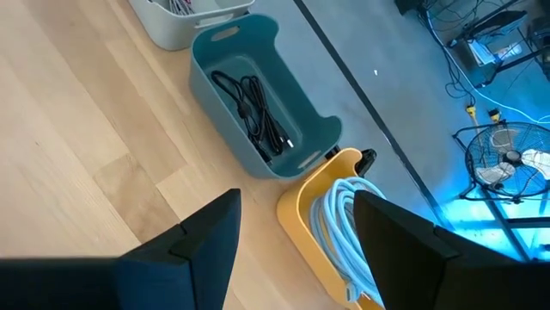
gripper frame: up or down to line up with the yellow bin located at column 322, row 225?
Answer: Go down.
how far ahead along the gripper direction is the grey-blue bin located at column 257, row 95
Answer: Around 319 mm to go.
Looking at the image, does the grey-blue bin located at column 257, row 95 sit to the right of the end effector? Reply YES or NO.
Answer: NO
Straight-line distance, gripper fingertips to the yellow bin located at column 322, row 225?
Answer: I estimate 232 mm.
